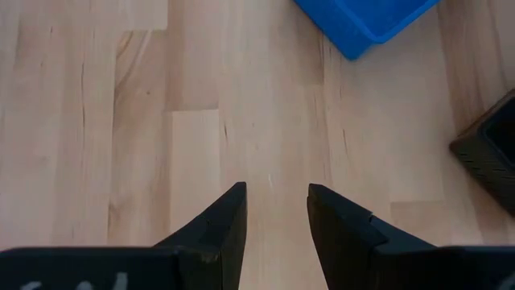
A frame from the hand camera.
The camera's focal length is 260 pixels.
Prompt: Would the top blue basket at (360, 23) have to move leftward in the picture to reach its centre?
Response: yes

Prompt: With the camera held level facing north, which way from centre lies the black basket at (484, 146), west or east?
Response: east

